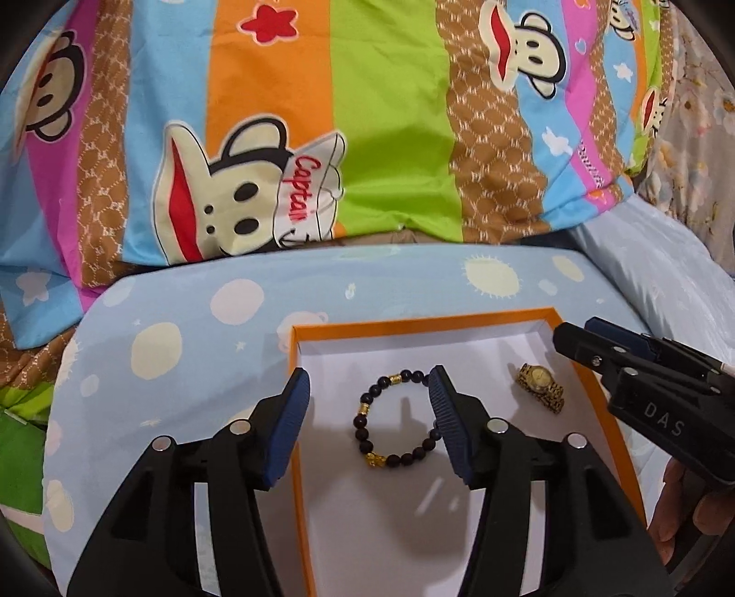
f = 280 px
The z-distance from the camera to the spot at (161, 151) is 7.9 inches.
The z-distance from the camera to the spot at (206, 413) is 5.9 inches.
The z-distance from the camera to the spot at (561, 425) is 6.2 inches.
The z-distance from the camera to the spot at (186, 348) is 7.1 inches.
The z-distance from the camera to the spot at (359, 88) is 9.7 inches.
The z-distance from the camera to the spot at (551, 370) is 7.5 inches.
